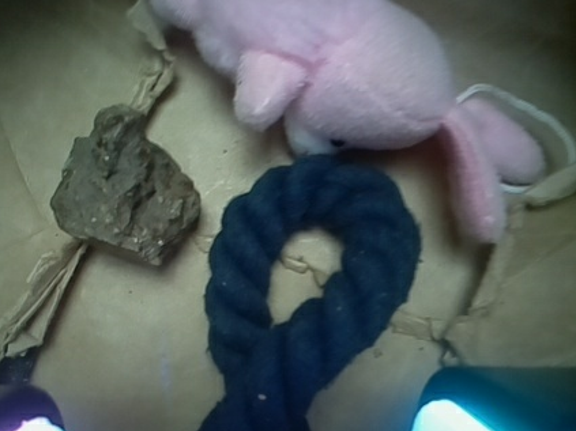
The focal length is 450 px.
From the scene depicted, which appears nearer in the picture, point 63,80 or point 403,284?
point 403,284

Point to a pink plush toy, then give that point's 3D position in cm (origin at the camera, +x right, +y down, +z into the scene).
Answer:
(328, 40), at (0.9, -3.6, 9.8)

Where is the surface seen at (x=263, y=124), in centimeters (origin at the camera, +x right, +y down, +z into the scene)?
(-0.5, -2.0, 10.2)

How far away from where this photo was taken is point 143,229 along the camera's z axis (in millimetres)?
97

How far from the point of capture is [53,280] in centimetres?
10.9

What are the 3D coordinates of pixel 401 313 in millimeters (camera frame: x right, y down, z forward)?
(29, 25, 118)

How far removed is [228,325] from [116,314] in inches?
1.34

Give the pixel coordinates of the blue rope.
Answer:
(300, 317)

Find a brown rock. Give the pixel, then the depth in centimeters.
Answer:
(127,188), 9.3 centimeters

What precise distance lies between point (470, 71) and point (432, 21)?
0.054 ft

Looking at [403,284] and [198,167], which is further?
[198,167]

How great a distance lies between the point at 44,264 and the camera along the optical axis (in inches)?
4.21

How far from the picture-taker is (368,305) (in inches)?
3.68

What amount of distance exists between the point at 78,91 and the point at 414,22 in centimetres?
8.8

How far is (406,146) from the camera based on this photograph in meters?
0.110

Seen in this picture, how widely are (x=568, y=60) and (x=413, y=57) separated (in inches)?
1.99

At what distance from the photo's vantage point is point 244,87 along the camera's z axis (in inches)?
3.91

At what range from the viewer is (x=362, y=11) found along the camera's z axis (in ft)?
0.326

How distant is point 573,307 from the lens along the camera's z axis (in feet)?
0.381
